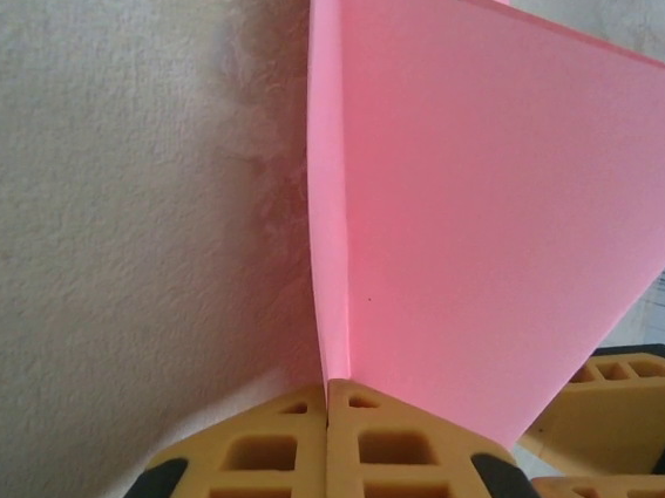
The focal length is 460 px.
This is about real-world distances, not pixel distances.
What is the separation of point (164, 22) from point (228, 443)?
0.216 ft

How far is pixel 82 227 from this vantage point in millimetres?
69

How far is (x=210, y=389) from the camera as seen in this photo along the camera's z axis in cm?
9.5

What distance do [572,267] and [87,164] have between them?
0.357 ft

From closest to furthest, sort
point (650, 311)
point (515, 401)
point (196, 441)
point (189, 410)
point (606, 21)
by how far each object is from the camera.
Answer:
point (196, 441) → point (189, 410) → point (515, 401) → point (606, 21) → point (650, 311)

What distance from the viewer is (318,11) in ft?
0.297

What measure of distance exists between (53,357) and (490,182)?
96mm

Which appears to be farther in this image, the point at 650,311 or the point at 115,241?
the point at 650,311

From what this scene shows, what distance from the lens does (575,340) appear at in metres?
0.120

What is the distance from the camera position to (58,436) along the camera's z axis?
2.93 inches

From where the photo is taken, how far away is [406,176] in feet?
0.352

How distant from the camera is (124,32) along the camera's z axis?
0.066 metres

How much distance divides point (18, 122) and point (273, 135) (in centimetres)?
4.4

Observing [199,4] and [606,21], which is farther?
[606,21]

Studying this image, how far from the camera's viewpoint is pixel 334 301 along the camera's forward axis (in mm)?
110

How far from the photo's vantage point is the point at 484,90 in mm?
104

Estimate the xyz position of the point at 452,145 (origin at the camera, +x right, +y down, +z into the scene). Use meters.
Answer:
(0.028, -0.024, 0.106)

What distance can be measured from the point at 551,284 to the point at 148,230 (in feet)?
0.310

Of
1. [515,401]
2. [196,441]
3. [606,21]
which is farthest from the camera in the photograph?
[606,21]

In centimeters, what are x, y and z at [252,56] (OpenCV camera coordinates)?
(-1.5, -3.5, 8.3)

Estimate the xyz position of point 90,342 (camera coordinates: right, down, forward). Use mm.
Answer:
(-40, 15, 74)

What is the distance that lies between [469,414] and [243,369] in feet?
0.199

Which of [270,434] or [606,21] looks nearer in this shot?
[270,434]
